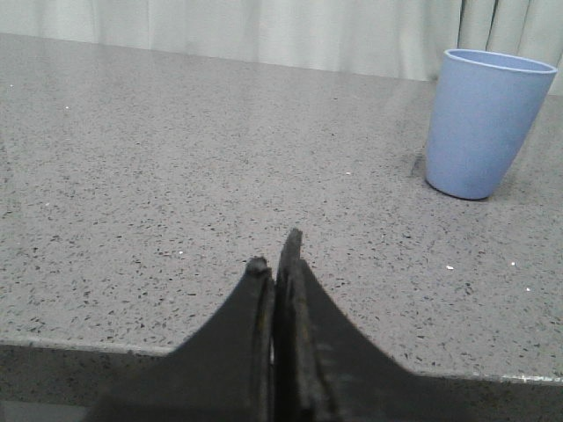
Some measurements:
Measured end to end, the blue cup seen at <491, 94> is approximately 12 cm.
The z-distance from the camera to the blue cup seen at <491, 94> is 30 cm.
